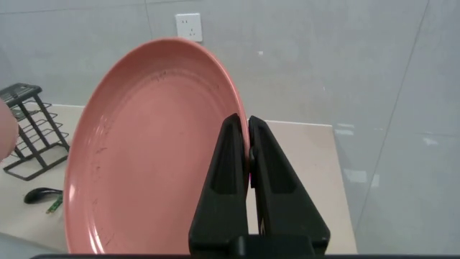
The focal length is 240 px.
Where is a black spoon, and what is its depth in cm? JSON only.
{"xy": [36, 195], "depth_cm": 53.0}
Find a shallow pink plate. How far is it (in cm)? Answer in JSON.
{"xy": [165, 98], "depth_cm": 15.6}
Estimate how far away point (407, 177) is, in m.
0.751
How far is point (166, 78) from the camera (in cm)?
15.5
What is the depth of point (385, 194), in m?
0.803
